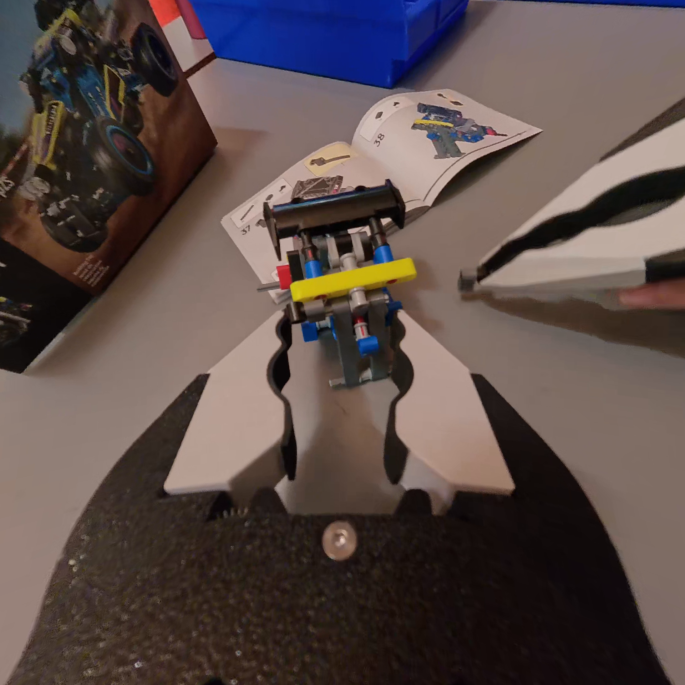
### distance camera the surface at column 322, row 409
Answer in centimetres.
I'd say 16.3cm.

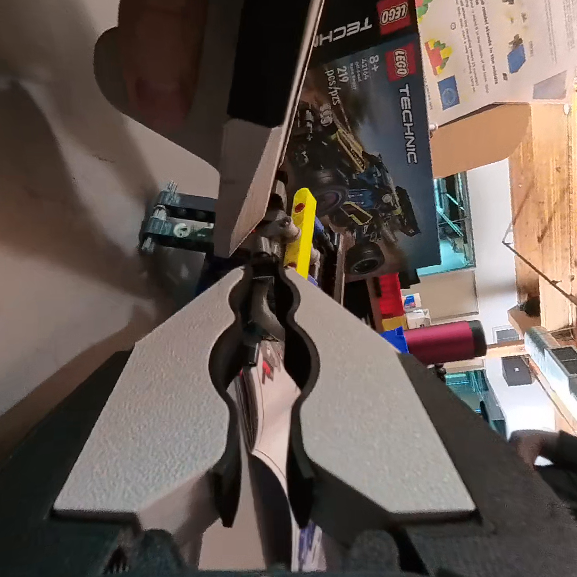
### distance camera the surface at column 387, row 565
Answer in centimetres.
I'd say 5.6cm.

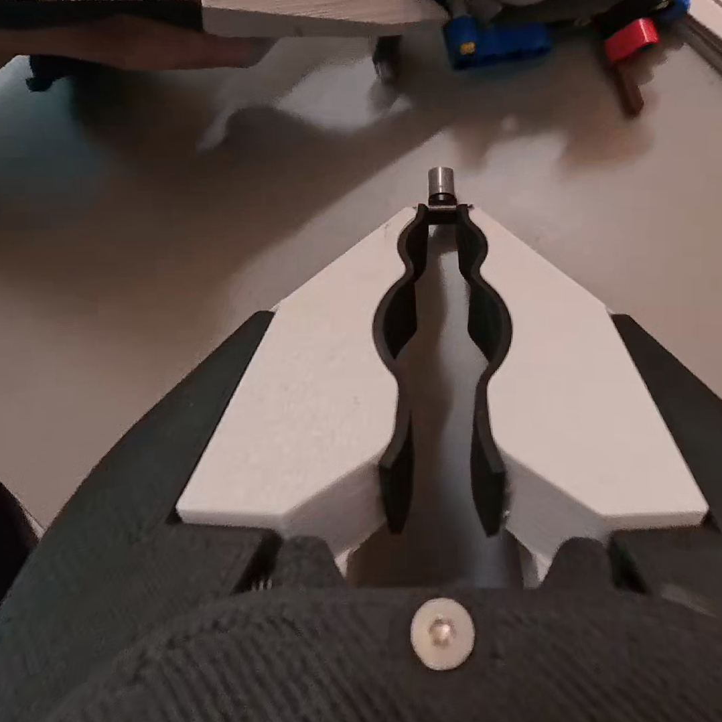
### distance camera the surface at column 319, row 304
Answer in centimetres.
I'd say 9.8cm.

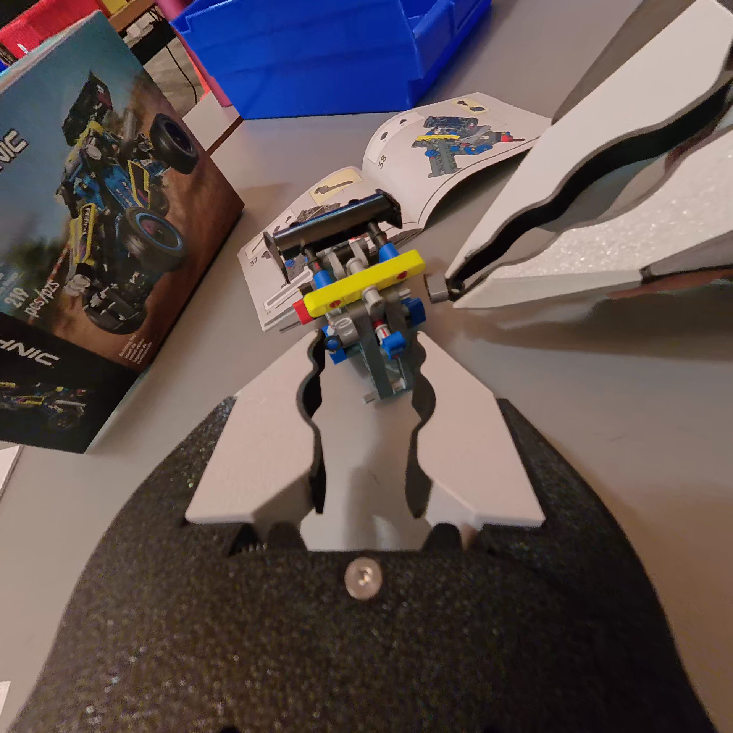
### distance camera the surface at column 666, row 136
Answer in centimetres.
I'd say 9.2cm.

